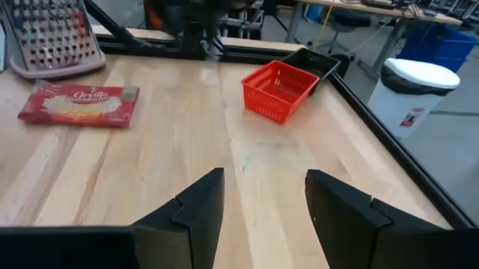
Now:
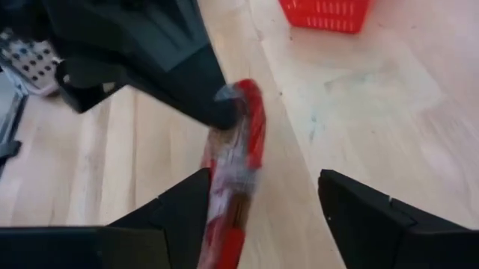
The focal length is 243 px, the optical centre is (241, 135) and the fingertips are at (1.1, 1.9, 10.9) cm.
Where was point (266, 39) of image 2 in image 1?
[228, 108]
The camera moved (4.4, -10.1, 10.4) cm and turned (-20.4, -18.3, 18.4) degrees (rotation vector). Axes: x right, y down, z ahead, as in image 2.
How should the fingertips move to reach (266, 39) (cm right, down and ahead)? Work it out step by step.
Match in image 1: (228, 108)
Lens distortion: small
Corrected for the turn = (228, 108) rotated by (20.4, 18.3, -18.4) degrees = (285, 4)
Parallax in y = 4 - 39 = -35 px
Pixels from centre = 4 - 135 = -131 px
Depth = (focal length * move down - pixels from centre * move ahead) / parallax = (243 * (-10.1) - (-131) * 10.4) / (-35) = (-2454.3 - (-1362.4)) / (-35) = -1091.9 / (-35) = 31.2 cm
Right of the camera ≈ 3.3 cm
Down from the camera ≈ -12.4 cm
Offset = (right, down, depth) - fingertips = (3.3, -12.4, 31.2) - (1.1, 1.9, 10.9) = (2.2, -14.3, 20.3) cm
Between the fingers? no
